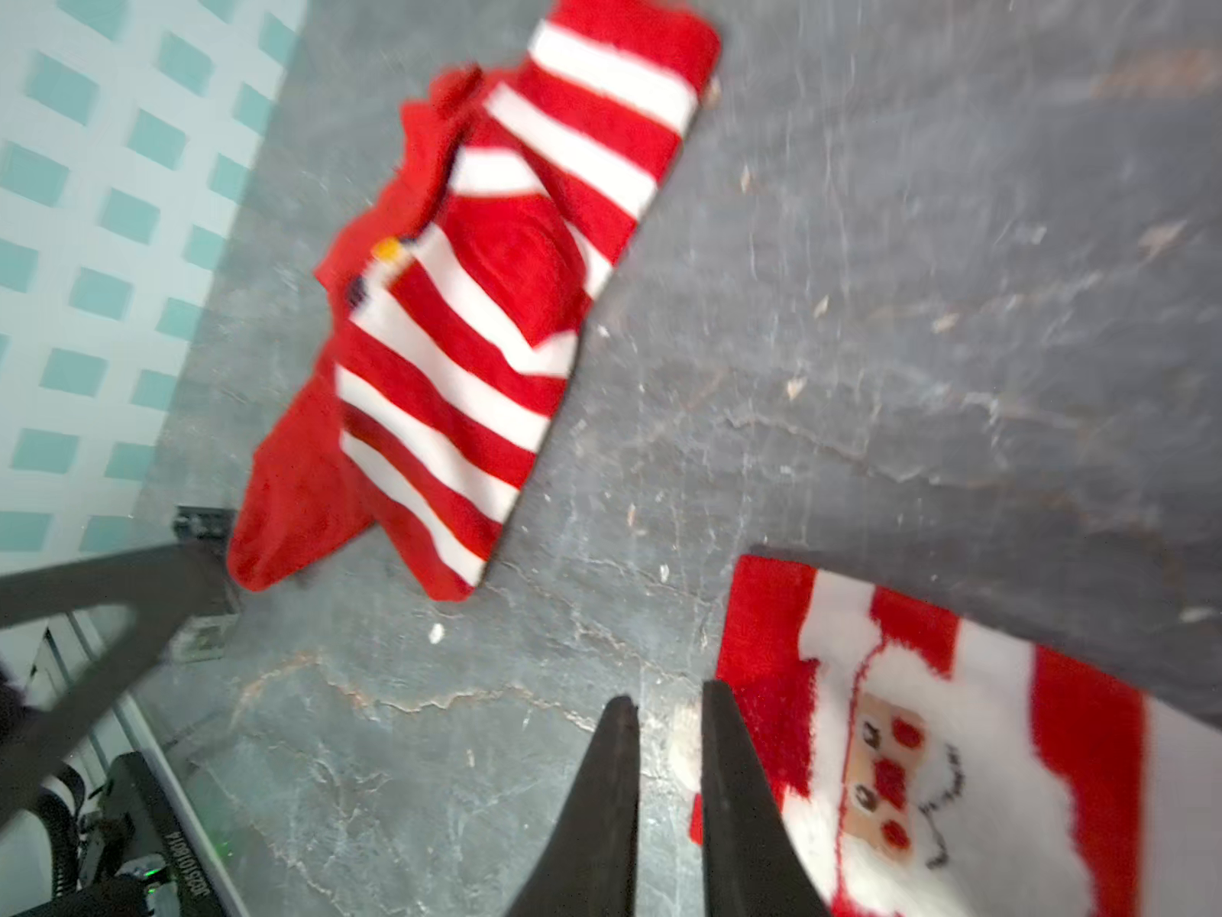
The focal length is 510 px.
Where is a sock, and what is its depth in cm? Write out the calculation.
Pixel: (457, 345)
Endpoints: (414, 238), (584, 316)
Size in the image = √((584 − 414)² + (316 − 238)²) = 187 px
True size ≈ 6.9 cm
Distance from the camera = focal length × true size / size in the image = 510 × 6.9 / 187 = 18.8 cm
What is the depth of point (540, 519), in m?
0.196
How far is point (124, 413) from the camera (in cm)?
42.5
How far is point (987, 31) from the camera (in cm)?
14.7
